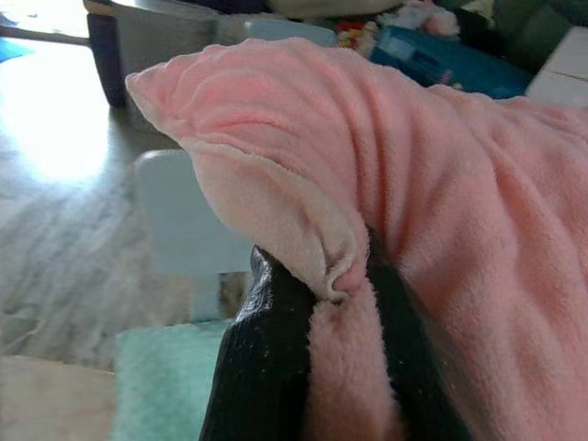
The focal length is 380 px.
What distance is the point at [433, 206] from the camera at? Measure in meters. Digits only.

0.091

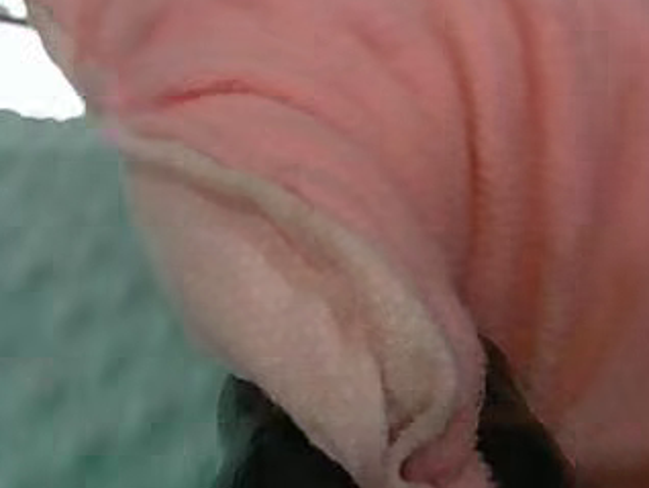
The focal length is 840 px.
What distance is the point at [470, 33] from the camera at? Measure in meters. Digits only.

0.104

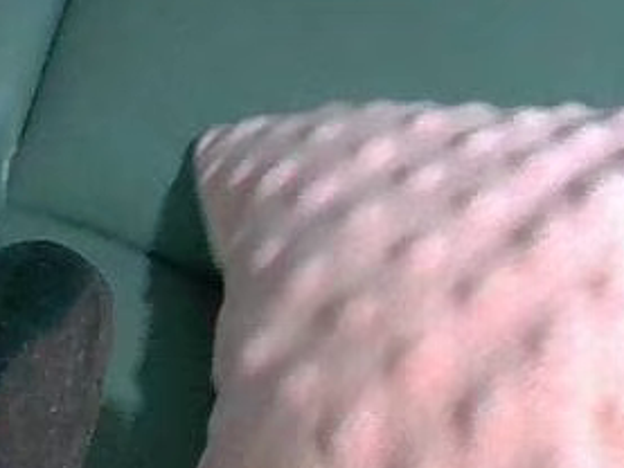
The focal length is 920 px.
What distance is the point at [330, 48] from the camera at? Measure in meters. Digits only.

0.331

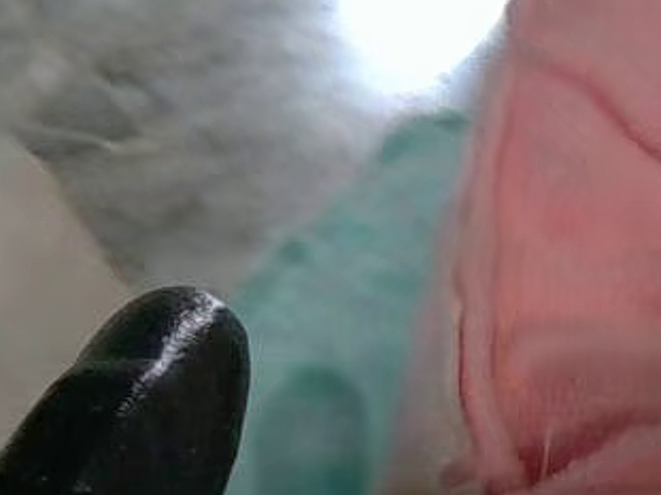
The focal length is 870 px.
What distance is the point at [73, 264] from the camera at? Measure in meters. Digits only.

0.631

